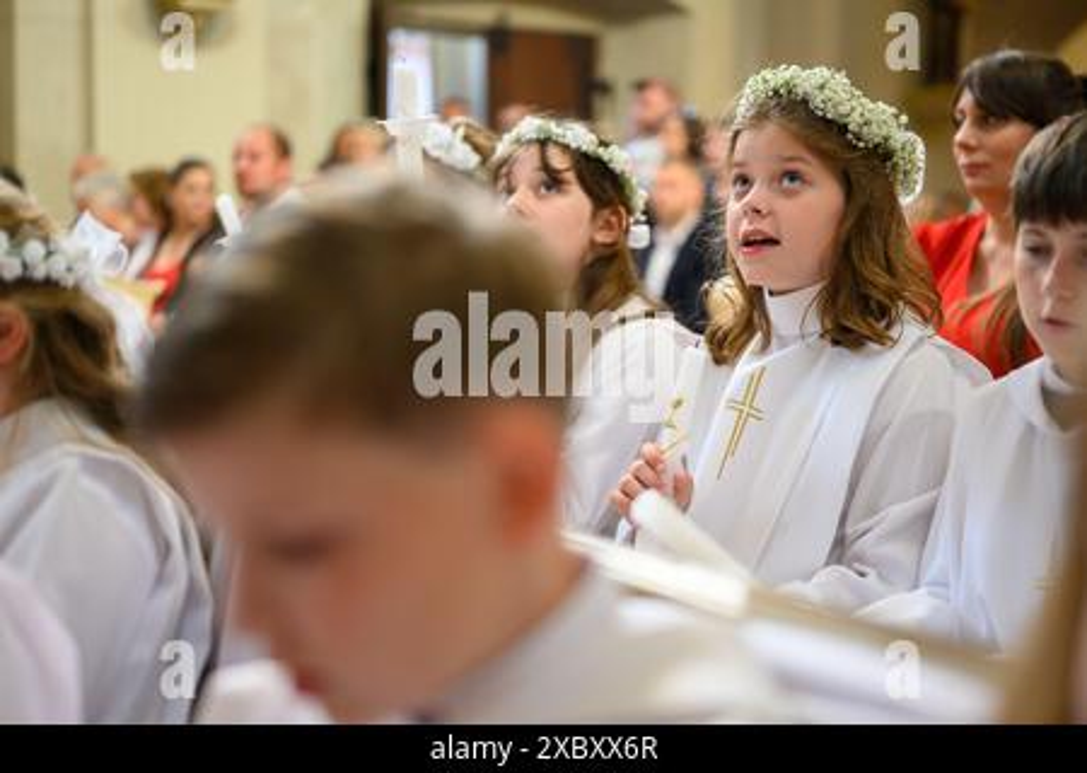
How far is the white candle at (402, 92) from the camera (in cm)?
287.7
